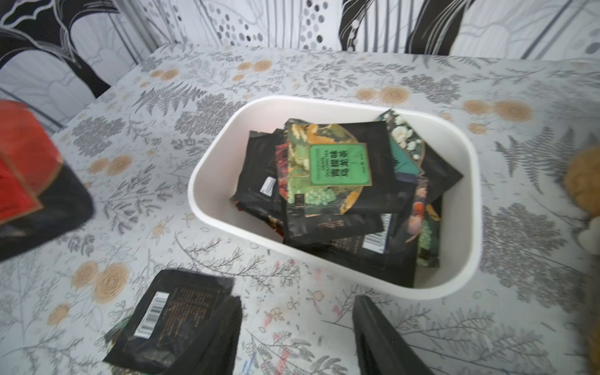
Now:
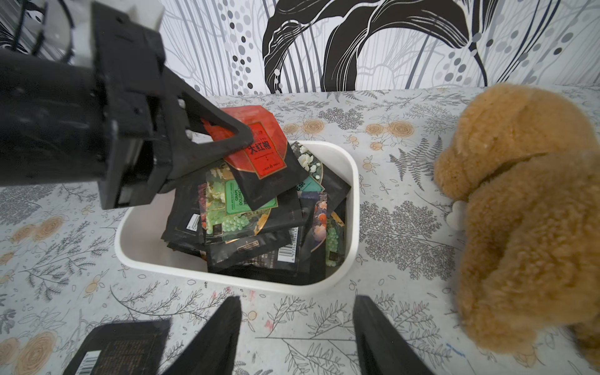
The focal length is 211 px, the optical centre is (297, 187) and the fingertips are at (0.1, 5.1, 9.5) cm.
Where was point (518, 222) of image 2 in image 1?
out of view
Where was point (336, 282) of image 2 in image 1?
[446, 292]
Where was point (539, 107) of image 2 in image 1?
out of view
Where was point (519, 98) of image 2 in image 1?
out of view
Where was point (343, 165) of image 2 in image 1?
[452, 147]
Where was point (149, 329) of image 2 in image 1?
[213, 284]
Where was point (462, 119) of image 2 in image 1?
out of view
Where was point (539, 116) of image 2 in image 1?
out of view
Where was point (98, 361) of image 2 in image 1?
[167, 304]
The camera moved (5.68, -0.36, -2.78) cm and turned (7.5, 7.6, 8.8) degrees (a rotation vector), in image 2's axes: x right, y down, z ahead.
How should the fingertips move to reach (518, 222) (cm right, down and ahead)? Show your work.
Match in image 1: out of view, so can't triangulate
Depth by eye ~ 15.4 cm
Right of the camera ~ 16.2 cm
Down from the camera ~ 2.4 cm
From the fingertips = (right, down, depth) - fingertips = (16.2, 2.4, 15.4) - (0.1, 5.1, 9.5) = (16.1, -2.7, 5.9) cm
Between the fingers? no
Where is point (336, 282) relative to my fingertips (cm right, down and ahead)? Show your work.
Match in image 1: (446, 292)
Lens distortion: small
With the camera's turn undone = (446, 292) rotated by (-7.5, -7.6, -8.8) degrees = (431, 295)
Parallax in x = 431 - 336 = 95 px
Pixels from centre = 431 - 297 = 134 px
Depth = (focal length * move right - pixels from centre * move ahead) / parallax = (211 * 5.68 - 134 * (-2.78)) / 95 = (1198.48 - (-372.52)) / 95 = 1571 / 95 = 16.5 cm
Right of the camera ~ 3.1 cm
Down from the camera ~ 6.9 cm
From the fingertips = (right, down, depth) - fingertips = (3.1, 6.9, 16.5) - (0.1, 5.1, 9.5) = (3.0, 1.8, 7.0) cm
Between the fingers? no
